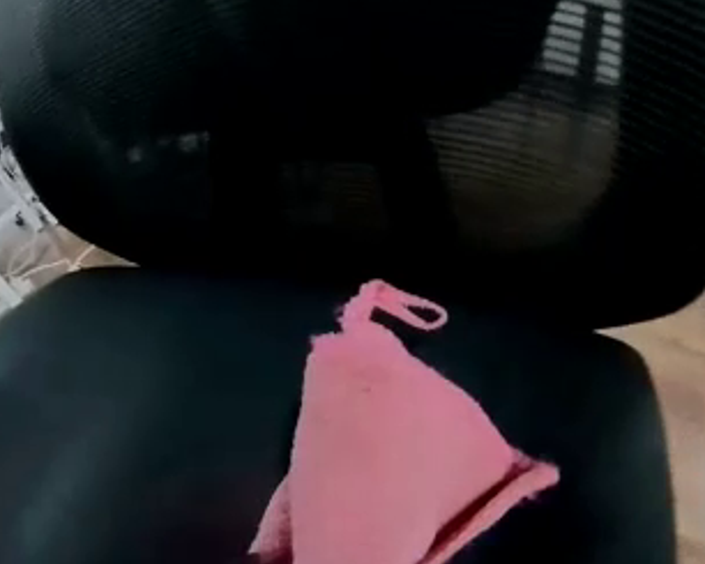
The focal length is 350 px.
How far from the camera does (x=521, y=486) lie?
0.302 feet

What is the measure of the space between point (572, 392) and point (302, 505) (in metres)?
0.117

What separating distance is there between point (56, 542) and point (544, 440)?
0.685ft

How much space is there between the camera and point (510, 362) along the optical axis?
142mm

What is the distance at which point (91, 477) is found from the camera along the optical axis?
11.8 cm

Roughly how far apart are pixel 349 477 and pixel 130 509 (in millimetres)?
101

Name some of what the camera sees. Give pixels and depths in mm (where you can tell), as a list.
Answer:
- seat [93,454]
- cloth [376,477]: 84 mm
- mesh backrest [381,37]

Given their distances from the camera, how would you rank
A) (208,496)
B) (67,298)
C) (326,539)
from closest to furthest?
(326,539) → (208,496) → (67,298)

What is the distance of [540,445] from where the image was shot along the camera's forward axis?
108 mm

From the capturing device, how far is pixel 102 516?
10.2cm

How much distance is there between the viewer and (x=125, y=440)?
0.134 metres

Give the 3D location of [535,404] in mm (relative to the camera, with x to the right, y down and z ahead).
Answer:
(74, 45, 123)

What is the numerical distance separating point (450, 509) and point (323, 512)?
1.52 inches

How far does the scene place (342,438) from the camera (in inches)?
3.54

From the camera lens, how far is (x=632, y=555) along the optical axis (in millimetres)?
71

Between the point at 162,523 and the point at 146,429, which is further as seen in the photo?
the point at 146,429

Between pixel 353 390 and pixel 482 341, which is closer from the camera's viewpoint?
pixel 353 390

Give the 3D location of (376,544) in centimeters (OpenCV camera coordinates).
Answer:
(0.7, 6.8, 7.3)
